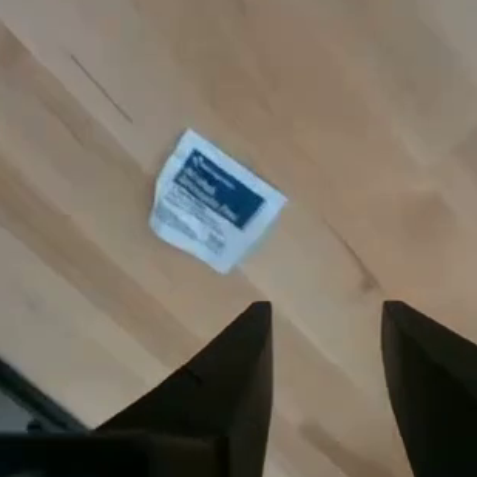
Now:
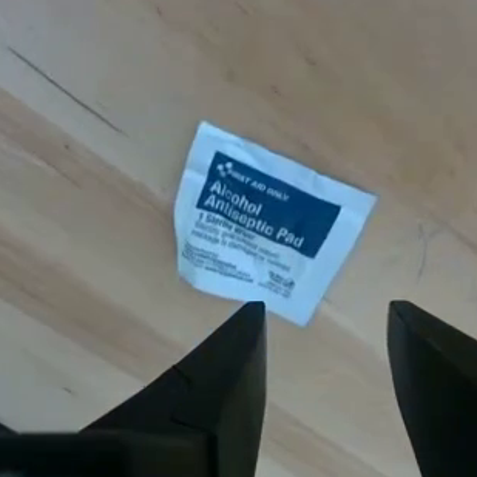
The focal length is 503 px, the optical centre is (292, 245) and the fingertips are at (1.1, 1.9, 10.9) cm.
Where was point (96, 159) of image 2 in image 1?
[108, 135]
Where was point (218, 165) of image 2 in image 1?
[193, 157]
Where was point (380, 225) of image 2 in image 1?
[286, 215]
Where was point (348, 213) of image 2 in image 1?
[269, 205]
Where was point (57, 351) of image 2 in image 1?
[32, 270]
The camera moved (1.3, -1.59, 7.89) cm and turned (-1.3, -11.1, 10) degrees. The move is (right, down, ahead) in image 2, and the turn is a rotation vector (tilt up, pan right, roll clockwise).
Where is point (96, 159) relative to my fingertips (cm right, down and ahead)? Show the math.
Same point in image 1: (108, 135)
Lens distortion: small
With the camera's turn undone = (108, 135) rotated by (1.3, 11.1, -10) degrees = (195, 153)
Disparity in x = 195 - 96 = 99 px
Pixels from centre = 195 - 292 = -97 px
Depth = (focal length × move right - pixels from centre × move ahead) / disparity = (503 × 1.3 - (-97) × 7.89) / 99 = (653.9 - (-765.33)) / 99 = 1419.23 / 99 = 14.3 cm
Right of the camera = (x - centre x) × depth / focal length = (96 - 292) × 14.3 / 503 = -5.6 cm
Down from the camera = (y - centre y) × depth / focal length = (159 - 245) × 14.3 / 503 = -2.4 cm
From the fingertips = (right, down, depth) - fingertips = (-5.6, -2.4, 14.3) - (1.1, 1.9, 10.9) = (-6.7, -4.3, 3.4) cm
Is that point where the fingertips would close? no
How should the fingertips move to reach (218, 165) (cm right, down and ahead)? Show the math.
Same point in image 1: (193, 157)
Lens distortion: small
With the camera's turn undone = (193, 157) rotated by (1.3, 11.1, -10) degrees = (277, 157)
Disparity in x = 277 - 218 = 59 px
Pixels from centre = 277 - 292 = -15 px
Depth = (focal length × move right - pixels from centre × move ahead) / disparity = (503 × 1.3 - (-15) × 7.89) / 59 = (653.9 - (-118.35)) / 59 = 772.25 / 59 = 13.1 cm
Right of the camera = (x - centre x) × depth / focal length = (218 - 292) × 13.1 / 503 = -1.9 cm
Down from the camera = (y - centre y) × depth / focal length = (165 - 245) × 13.1 / 503 = -2.1 cm
From the fingertips = (right, down, depth) - fingertips = (-1.9, -2.1, 13.1) - (1.1, 1.9, 10.9) = (-3.0, -4.0, 2.2) cm
Is that point where the fingertips would close? no
